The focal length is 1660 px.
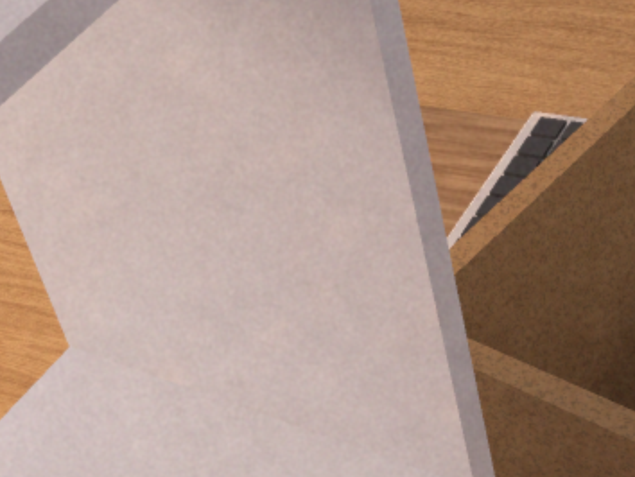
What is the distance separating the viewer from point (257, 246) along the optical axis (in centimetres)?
47.6

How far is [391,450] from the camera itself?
0.506 metres

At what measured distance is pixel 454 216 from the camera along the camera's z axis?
97.3 cm

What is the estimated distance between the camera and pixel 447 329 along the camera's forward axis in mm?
456

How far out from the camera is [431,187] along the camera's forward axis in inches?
16.97

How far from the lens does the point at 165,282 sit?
51.7cm

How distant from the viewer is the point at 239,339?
20.24 inches

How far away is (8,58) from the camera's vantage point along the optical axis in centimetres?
29.4
